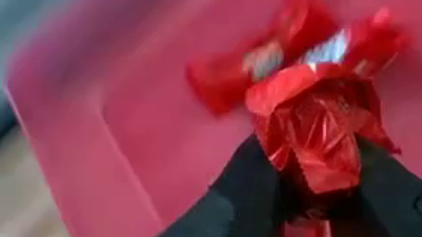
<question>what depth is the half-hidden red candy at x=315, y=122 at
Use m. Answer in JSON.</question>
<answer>{"answer_m": 0.088}</answer>
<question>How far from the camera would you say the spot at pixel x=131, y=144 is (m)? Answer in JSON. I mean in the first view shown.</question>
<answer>{"answer_m": 0.305}</answer>
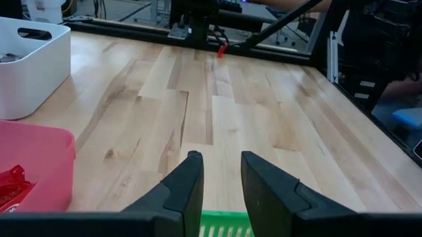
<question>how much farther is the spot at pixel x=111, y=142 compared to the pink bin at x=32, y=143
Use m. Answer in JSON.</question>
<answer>{"answer_m": 0.093}</answer>
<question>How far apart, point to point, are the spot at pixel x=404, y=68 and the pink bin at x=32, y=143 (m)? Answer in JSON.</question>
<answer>{"answer_m": 0.933}</answer>
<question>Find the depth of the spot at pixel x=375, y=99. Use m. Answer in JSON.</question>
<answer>{"answer_m": 0.789}</answer>
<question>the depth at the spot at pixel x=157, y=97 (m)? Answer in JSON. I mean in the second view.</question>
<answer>{"answer_m": 0.427}</answer>
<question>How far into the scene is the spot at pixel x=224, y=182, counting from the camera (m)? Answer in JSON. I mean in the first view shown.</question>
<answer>{"answer_m": 0.079}</answer>
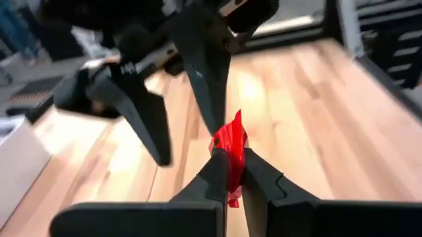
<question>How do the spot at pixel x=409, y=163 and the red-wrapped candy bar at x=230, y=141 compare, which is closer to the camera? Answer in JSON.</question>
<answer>{"answer": "red-wrapped candy bar at x=230, y=141"}</answer>
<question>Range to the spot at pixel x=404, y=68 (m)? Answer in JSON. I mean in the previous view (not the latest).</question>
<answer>{"answer_m": 0.751}</answer>
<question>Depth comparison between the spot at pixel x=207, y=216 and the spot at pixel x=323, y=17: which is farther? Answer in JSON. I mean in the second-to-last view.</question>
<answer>{"answer": "spot at pixel x=323, y=17"}</answer>
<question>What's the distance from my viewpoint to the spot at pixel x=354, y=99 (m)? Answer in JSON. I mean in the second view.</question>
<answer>{"answer_m": 0.565}</answer>
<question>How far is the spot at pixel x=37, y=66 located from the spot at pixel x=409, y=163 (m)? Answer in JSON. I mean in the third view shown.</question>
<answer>{"answer_m": 5.038}</answer>
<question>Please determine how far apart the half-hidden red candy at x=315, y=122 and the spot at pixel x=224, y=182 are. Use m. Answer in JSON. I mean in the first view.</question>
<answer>{"answer_m": 0.022}</answer>
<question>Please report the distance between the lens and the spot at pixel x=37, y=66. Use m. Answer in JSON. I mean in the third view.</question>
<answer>{"answer_m": 3.817}</answer>
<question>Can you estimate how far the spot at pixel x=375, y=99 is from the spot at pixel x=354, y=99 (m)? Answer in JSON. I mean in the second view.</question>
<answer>{"answer_m": 0.297}</answer>
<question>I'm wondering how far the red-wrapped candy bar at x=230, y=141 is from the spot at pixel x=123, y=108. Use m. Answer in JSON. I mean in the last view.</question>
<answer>{"answer_m": 0.094}</answer>
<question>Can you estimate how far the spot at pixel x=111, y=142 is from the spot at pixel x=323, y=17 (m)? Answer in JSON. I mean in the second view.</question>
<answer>{"answer_m": 0.652}</answer>
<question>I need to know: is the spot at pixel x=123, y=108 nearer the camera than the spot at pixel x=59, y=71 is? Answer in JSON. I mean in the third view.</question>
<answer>{"answer": true}</answer>
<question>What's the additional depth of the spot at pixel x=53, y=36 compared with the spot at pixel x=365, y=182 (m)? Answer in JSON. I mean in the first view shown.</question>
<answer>{"answer_m": 0.194}</answer>
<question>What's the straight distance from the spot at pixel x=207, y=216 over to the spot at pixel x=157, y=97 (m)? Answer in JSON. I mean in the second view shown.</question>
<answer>{"answer_m": 0.288}</answer>
